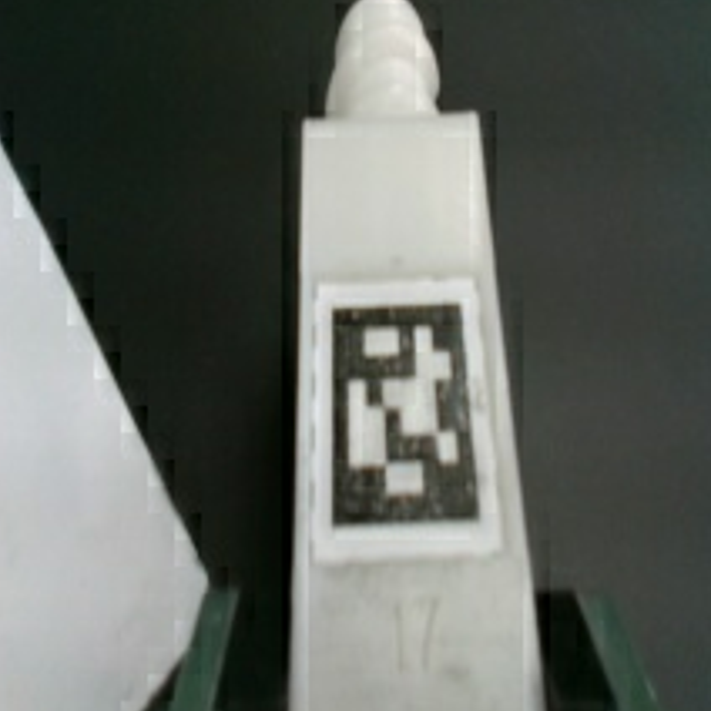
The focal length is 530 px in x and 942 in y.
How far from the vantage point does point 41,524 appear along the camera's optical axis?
0.096 metres

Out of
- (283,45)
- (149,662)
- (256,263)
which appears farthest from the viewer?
(283,45)

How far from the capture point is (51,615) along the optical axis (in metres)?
0.092

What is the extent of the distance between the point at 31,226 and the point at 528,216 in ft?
0.368

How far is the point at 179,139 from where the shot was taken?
127 millimetres

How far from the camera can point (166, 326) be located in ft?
0.366

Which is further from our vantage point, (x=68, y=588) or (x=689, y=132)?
(x=689, y=132)

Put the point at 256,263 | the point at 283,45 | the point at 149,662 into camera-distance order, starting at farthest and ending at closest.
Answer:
the point at 283,45 → the point at 256,263 → the point at 149,662

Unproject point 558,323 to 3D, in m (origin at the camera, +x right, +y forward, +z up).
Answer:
(0.046, 0.120, 0.004)

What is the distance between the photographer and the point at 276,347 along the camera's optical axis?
0.368 feet

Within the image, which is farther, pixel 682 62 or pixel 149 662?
pixel 682 62

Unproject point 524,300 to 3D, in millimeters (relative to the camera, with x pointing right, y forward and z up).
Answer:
(39, 121, 7)

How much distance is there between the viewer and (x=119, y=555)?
0.096m

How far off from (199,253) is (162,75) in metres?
0.034

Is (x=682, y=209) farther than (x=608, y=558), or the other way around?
(x=682, y=209)

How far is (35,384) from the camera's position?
10.4 centimetres

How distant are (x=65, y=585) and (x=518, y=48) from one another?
130 millimetres

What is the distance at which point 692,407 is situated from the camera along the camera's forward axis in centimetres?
11.6

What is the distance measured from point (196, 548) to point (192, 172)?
0.052 metres

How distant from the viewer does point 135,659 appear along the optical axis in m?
0.091

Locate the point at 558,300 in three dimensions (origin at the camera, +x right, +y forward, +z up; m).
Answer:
(0.047, 0.121, 0.007)
